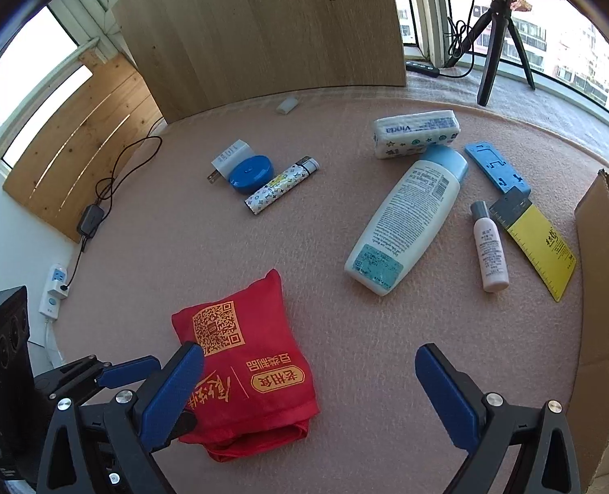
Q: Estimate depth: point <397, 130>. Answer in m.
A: 0.180m or so.
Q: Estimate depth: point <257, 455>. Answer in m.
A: 0.135m or so.
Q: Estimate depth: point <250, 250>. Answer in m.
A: 0.226m or so.
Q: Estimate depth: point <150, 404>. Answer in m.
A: 0.057m or so.
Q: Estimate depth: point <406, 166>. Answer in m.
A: 0.218m or so.
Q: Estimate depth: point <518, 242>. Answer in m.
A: 0.145m or so.
